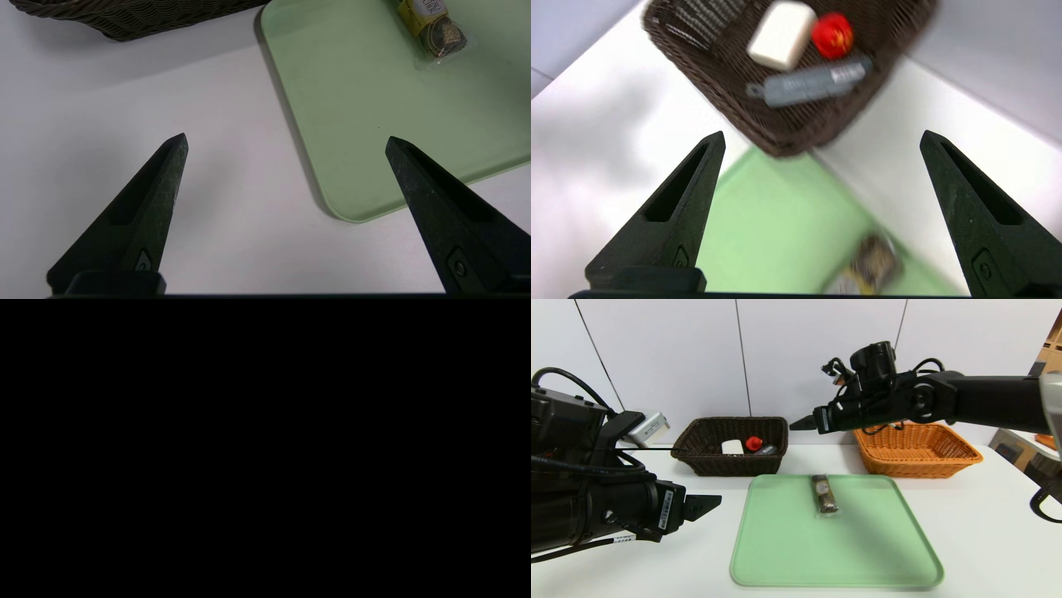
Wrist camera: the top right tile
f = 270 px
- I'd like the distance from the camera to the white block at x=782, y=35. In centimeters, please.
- 32.6 cm
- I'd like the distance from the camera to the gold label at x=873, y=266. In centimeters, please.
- 22.4 cm
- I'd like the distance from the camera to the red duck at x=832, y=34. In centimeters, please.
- 31.0 cm
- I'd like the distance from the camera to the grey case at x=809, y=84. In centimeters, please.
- 30.3 cm
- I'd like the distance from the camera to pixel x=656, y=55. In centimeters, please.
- 44.7 cm
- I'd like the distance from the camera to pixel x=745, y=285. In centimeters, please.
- 27.8 cm
